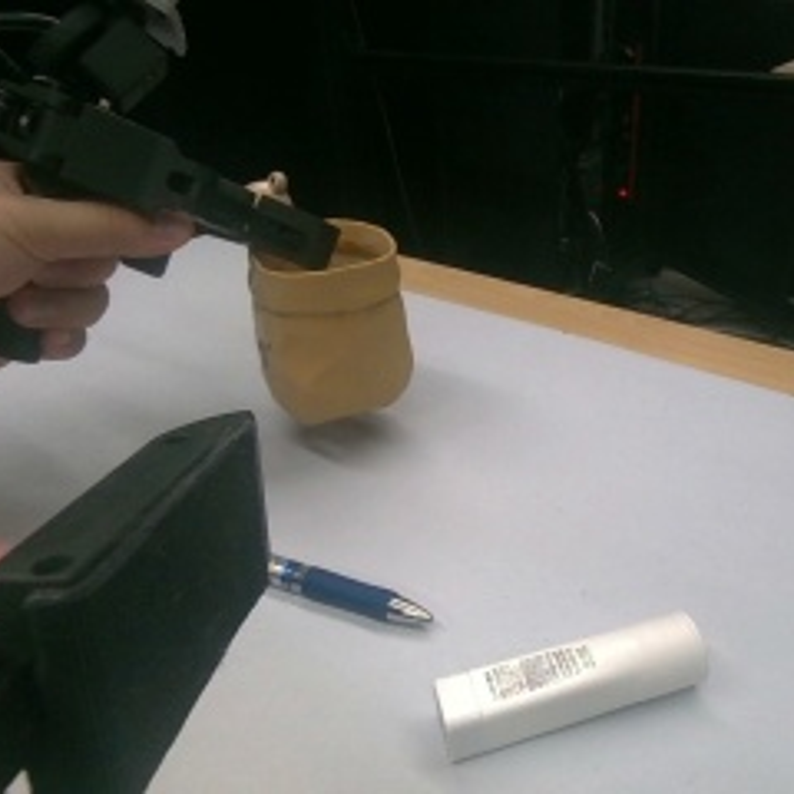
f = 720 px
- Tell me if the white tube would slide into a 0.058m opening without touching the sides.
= yes
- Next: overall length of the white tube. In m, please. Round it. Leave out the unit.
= 0.09
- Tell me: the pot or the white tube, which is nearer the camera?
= white tube
